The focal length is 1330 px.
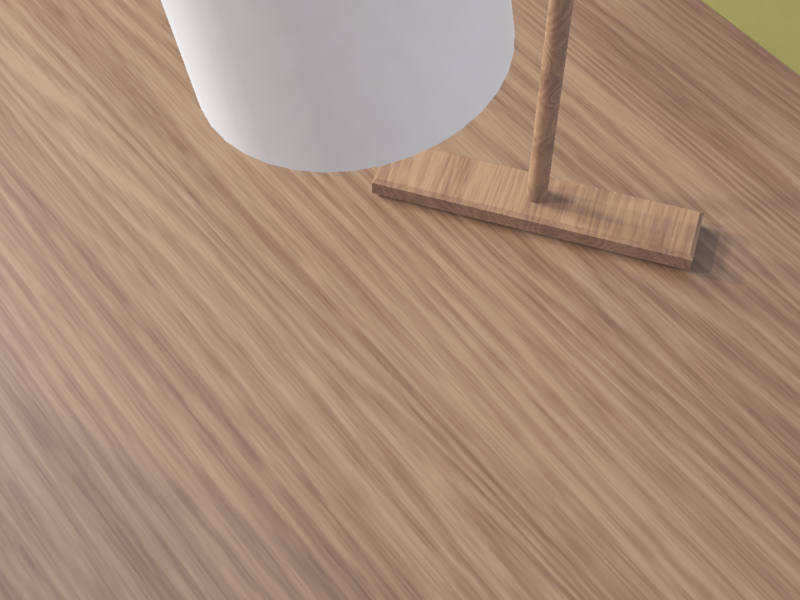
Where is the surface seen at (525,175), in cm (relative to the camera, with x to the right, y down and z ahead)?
(6.2, -6.2, 65.9)

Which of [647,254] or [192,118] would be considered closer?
[647,254]

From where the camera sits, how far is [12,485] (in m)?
0.577

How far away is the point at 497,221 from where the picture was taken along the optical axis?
0.653m

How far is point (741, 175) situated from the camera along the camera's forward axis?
26.51 inches

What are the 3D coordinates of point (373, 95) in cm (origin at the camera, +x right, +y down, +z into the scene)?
(-0.6, -4.6, 30.0)

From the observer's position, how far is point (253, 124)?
0.313 meters

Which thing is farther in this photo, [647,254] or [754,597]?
[647,254]

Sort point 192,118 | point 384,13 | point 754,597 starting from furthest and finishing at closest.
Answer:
point 192,118
point 754,597
point 384,13

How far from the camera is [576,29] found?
732 mm

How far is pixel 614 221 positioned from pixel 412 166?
10.3cm

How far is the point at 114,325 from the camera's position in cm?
62.4

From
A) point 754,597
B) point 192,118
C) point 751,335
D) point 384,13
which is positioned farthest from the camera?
point 192,118

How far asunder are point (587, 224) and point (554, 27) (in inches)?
4.72

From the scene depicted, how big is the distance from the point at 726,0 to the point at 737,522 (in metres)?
1.665

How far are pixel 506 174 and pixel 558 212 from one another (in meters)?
0.034

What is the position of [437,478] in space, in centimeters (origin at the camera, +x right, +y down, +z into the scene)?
(1.6, 7.7, 57.8)

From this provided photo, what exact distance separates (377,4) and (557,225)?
0.372 meters

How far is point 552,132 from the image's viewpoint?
608 millimetres

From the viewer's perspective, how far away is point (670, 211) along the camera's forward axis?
0.645 m

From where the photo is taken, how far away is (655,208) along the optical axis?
646mm

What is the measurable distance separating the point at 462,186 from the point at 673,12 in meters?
0.181
